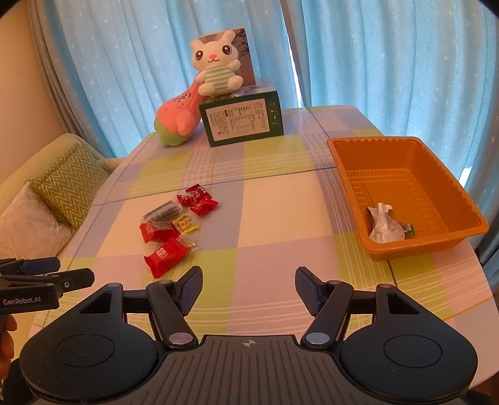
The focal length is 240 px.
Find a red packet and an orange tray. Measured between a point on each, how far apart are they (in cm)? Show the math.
Red packet: pixel (205, 206), depth ≈ 41.6 cm
Orange tray: pixel (397, 172), depth ≈ 40.8 cm
Gap across the image ≈ 39.3 cm
Depth gap = 41.6 - 40.8 = 0.8 cm
Total distance = √(gap across the image² + depth gap²) = √(39.3² + 0.8²) = 39.3 cm
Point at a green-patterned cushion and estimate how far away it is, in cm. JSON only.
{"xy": [68, 187], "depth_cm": 96.3}
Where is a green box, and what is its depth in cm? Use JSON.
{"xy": [248, 114], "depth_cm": 55.7}
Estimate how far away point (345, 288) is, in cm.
8.6
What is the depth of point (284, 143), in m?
0.560
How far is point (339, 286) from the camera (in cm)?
8.9
